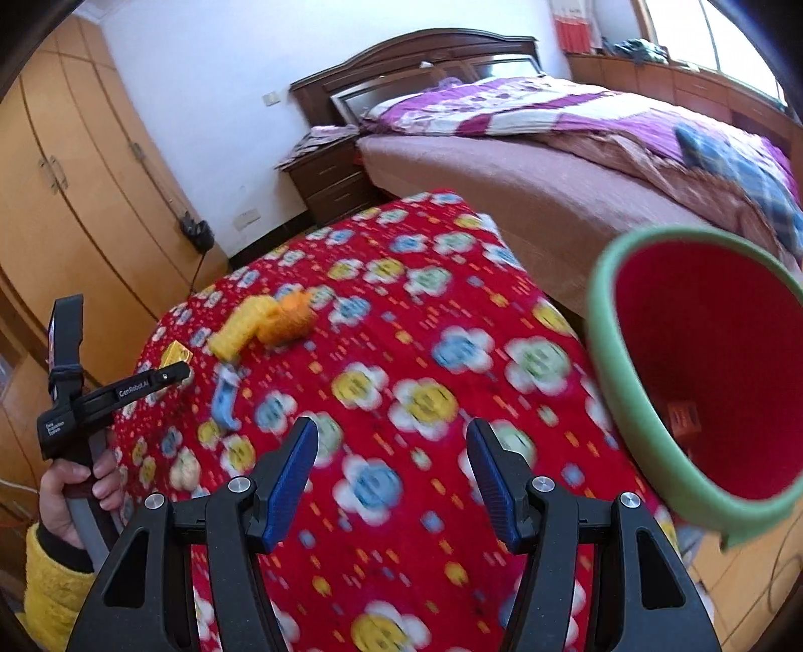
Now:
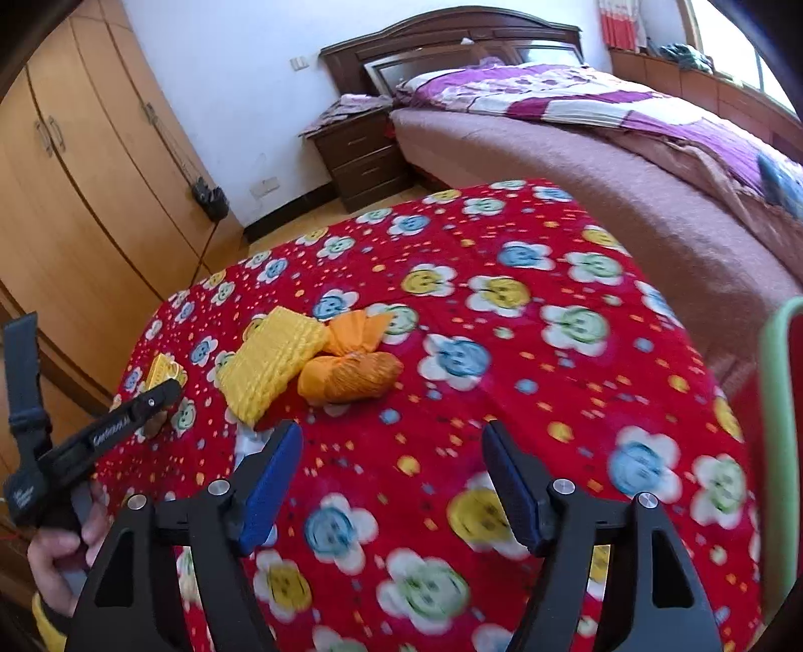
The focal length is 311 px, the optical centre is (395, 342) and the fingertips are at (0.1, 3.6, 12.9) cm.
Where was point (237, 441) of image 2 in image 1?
[219, 378]
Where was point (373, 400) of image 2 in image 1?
[301, 338]
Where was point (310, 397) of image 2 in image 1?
[265, 340]
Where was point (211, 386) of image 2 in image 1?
[205, 356]
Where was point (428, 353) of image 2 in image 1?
[334, 308]
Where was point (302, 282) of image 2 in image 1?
[268, 283]
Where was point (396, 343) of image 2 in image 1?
[317, 306]
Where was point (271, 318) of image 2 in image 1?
[245, 303]
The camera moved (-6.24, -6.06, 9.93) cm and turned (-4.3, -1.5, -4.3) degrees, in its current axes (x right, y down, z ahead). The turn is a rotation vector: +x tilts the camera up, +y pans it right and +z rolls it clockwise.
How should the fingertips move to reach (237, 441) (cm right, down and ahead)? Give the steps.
In image 1: (219, 378)
Lens distortion: too large to triangulate
Depth ≈ 15.8 cm
Right of the camera ≈ -9.2 cm
Down from the camera ≈ 5.7 cm
From the fingertips = (right, down, depth) - fingertips = (-9.2, 5.7, 15.8) - (0.1, 3.6, 12.9) = (-9.3, 2.1, 2.9) cm
Is that point where the fingertips would close? no
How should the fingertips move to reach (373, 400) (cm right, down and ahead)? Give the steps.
In image 1: (301, 338)
Lens distortion: small
Without the rotation = (301, 338) rotated by (4.3, 1.5, 4.3) degrees = (311, 308)
Shift in y = 308 - 400 = -92 px
Pixels from centre = 308 - 342 = -34 px
Depth = (focal length · move down - pixels from centre · move ahead) / shift = (311 · (-6.06) - (-34) · 9.93) / (-92) = (-1884.66 - (-337.62)) / (-92) = -1547.04 / (-92) = 16.8 cm
Right of the camera = (x - centre x) · depth / focal length = (373 - 395) · 16.8 / 311 = -1.2 cm
Down from the camera = (y - centre y) · depth / focal length = (400 - 342) · 16.8 / 311 = 3.1 cm
From the fingertips = (right, down, depth) - fingertips = (-1.2, 3.1, 16.8) - (0.1, 3.6, 12.9) = (-1.3, -0.5, 3.9) cm
Is that point where the fingertips would close? no
